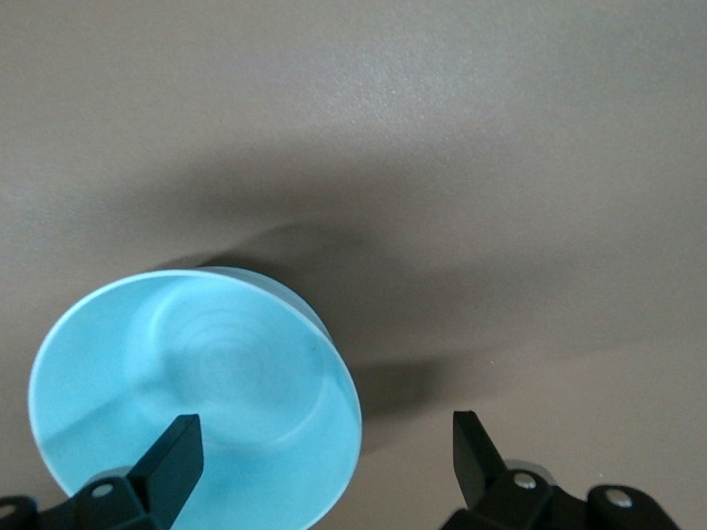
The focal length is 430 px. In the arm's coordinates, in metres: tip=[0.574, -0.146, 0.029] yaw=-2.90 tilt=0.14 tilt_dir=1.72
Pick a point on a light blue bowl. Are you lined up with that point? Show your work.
Light blue bowl: at (217, 342)
Spot straight below the gripper: (331, 390)
Gap right in the image ≈ -0.052 m
Gap up in the image ≈ 0.018 m
Image right, in the arm's axes = (cos(yaw), sin(yaw)) = (cos(-2.90), sin(-2.90)) = (-0.971, -0.239)
Image up, in the arm's axes = (-sin(yaw), cos(yaw)) = (0.239, -0.971)
Move = gap right * image right + gap up * image up = -0.052 * (-0.971, -0.239) + 0.018 * (0.239, -0.971) = (0.055, -0.005) m
New position = tip + move = (0.574, -0.146) + (0.055, -0.005) = (0.629, -0.151) m
Distance to move = sqrt(0.055^2 + (-0.005)^2) = 0.055 m
Lined up (within 0.02 m)? 0.055 >= 0.02, so no
